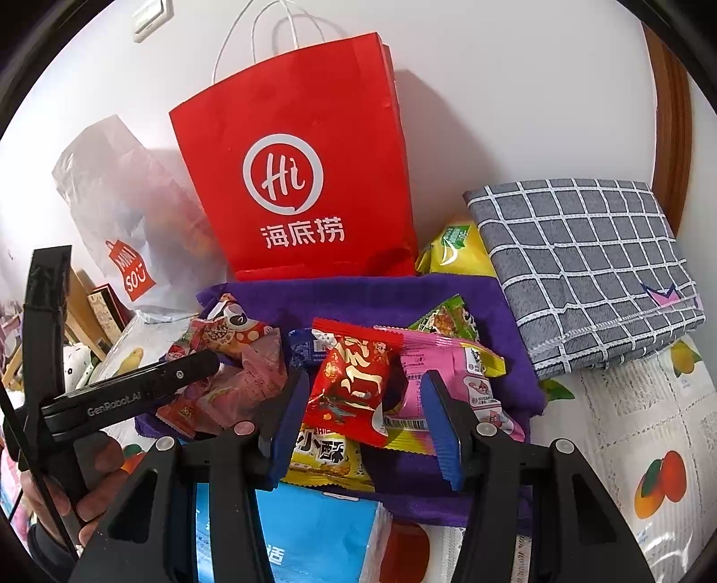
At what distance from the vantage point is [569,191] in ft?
0.830

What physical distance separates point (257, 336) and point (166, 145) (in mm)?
367

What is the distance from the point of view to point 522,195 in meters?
0.268

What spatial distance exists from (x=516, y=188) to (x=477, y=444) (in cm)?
31.0

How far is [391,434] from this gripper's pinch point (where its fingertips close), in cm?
4.2

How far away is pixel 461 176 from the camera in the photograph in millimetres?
318

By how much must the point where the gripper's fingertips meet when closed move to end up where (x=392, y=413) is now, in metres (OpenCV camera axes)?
(0.014, 0.023, 0.015)

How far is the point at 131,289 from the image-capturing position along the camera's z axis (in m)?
0.303

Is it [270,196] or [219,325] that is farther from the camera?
[270,196]

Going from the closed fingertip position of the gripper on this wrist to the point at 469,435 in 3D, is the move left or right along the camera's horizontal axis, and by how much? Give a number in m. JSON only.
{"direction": "right", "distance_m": 0.031}

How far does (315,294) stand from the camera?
30.0 centimetres

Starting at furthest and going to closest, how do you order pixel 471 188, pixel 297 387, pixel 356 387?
pixel 471 188 → pixel 356 387 → pixel 297 387

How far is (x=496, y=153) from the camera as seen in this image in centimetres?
28.9

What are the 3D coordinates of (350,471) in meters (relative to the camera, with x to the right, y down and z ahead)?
(-0.008, 0.097, 0.141)

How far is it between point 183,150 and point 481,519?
350 mm

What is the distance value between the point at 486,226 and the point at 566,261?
0.096 metres

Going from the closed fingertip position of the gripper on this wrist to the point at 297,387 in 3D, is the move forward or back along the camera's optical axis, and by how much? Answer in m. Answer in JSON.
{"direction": "back", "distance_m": 0.028}

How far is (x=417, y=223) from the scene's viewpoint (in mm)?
367

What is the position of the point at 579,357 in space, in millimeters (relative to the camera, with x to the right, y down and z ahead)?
(172, 42, 169)

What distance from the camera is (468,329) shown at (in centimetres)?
18.7

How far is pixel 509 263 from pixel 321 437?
21.8cm

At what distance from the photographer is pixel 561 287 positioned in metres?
0.212

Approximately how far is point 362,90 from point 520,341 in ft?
0.780

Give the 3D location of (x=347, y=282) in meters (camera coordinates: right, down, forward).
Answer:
(-0.017, -0.024, 0.287)

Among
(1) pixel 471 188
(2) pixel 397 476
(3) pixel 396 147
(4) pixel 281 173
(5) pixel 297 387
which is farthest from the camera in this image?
(1) pixel 471 188

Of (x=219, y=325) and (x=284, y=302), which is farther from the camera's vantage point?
(x=284, y=302)
